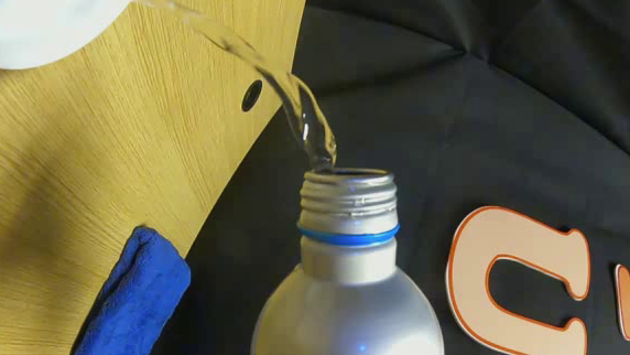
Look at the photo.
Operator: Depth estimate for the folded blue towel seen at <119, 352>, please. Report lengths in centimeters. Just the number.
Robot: 28.3
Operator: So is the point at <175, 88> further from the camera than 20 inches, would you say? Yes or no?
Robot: no
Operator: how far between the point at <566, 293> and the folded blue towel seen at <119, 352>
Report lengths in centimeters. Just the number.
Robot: 64.0
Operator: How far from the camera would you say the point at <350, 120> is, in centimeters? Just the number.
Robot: 59.8
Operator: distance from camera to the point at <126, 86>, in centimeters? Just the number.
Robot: 26.0
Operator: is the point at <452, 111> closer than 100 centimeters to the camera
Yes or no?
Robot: yes
